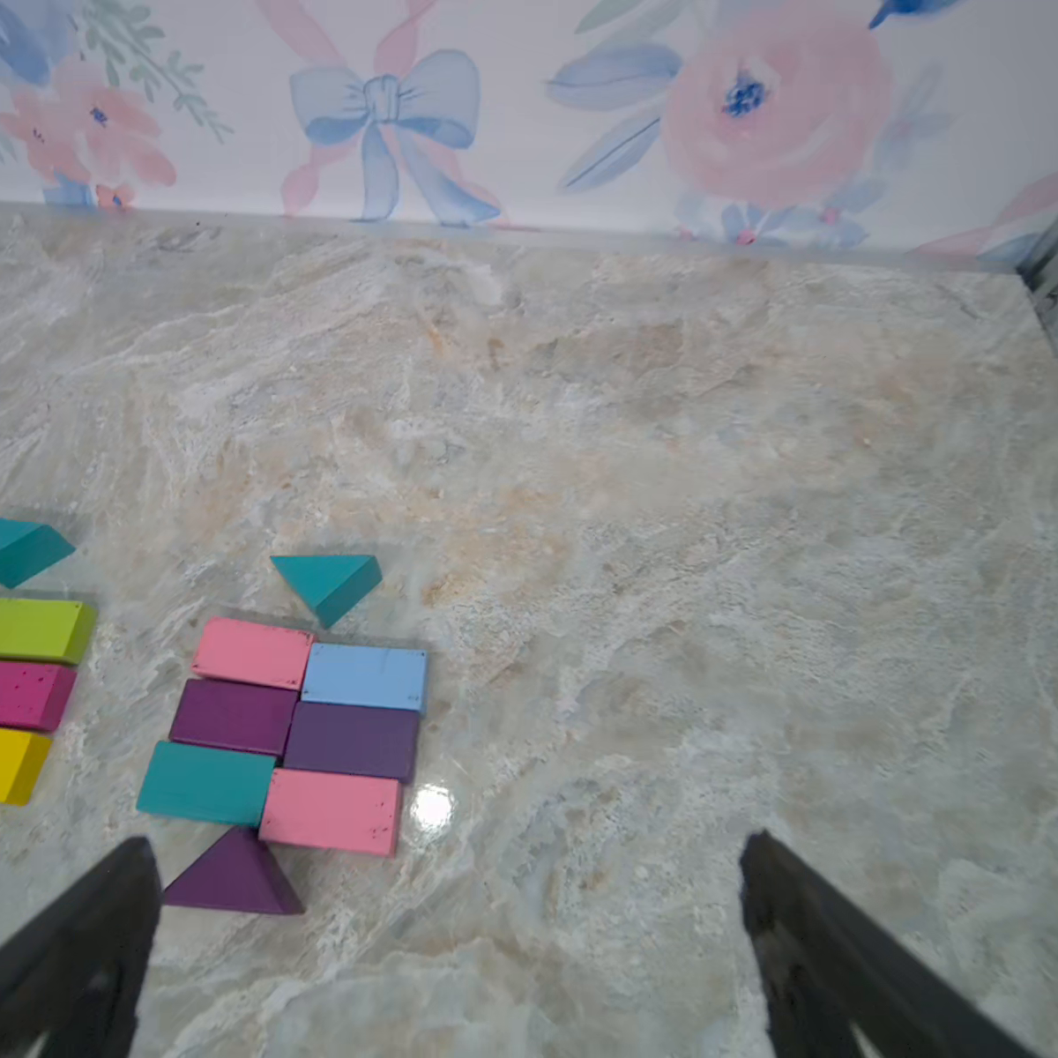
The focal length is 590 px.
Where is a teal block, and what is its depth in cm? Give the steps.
Location: (205, 784)
Edge pixels: (146, 776), (267, 793)
Size in pixels = √((267 - 146)² + (793 - 776)²) = 122 px
Real size ≈ 6.0 cm
Depth = focal length × real size / size in pixels = 590 × 6.0 / 122 = 29.0 cm
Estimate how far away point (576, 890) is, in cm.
26.7
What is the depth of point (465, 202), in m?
0.49
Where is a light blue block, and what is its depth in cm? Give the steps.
Location: (376, 677)
Edge pixels: (306, 671), (425, 681)
Size in pixels = √((425 - 306)² + (681 - 671)²) = 119 px
Real size ≈ 6.1 cm
Depth = focal length × real size / size in pixels = 590 × 6.1 / 119 = 30.2 cm
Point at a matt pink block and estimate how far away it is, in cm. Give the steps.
Location: (323, 809)
Edge pixels: (266, 803), (399, 819)
Size in pixels = √((399 - 266)² + (819 - 803)²) = 134 px
Real size ≈ 6.3 cm
Depth = focal length × real size / size in pixels = 590 × 6.3 / 134 = 27.7 cm
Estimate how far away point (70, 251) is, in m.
0.49
